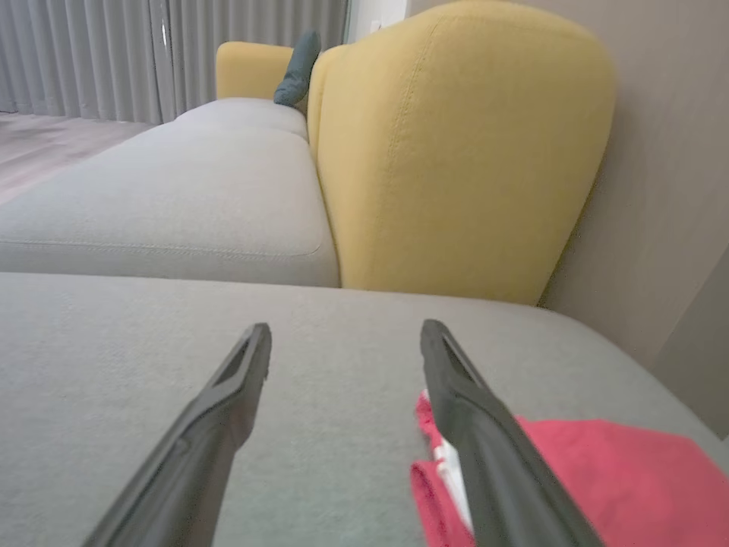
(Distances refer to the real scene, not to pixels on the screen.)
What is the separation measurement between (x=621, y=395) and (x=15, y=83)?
4.399 metres

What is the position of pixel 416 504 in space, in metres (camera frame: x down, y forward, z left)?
(0.126, 0.196, -0.029)

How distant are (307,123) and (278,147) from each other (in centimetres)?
92.2

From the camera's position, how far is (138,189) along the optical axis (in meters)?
0.623

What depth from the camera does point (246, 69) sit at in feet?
8.107

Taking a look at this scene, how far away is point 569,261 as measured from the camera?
57.2 centimetres

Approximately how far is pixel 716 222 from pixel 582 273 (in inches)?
6.81

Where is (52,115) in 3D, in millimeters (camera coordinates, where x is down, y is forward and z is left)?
(-1376, 3087, 2692)

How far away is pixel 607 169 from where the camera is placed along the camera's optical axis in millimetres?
521

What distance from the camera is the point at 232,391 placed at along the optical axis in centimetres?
7.9

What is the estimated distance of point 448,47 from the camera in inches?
17.28

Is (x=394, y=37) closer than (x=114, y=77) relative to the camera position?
Yes

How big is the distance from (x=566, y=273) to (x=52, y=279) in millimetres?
650

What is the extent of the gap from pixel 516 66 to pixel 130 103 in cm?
375.0

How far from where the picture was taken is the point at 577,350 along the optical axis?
0.384 metres

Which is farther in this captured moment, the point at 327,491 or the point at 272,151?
the point at 272,151

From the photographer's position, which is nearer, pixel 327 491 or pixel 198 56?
pixel 327 491

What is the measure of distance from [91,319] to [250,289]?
0.143 meters

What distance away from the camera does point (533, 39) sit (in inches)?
17.56

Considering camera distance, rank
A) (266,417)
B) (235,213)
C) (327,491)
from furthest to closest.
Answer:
(235,213) → (266,417) → (327,491)

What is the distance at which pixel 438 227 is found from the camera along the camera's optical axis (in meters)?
0.507

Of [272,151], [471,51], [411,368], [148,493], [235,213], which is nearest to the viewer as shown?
[148,493]

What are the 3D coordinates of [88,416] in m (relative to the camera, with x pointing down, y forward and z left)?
(0.085, 0.204, 0.165)
